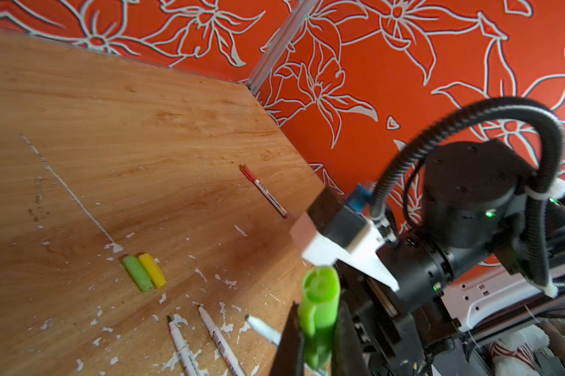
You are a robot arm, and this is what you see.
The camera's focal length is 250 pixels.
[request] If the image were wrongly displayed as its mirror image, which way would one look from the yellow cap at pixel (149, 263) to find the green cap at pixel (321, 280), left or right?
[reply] Left.
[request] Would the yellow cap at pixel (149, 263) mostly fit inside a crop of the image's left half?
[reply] Yes.
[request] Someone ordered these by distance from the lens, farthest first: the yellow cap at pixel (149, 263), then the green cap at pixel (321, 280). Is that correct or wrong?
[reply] Correct.
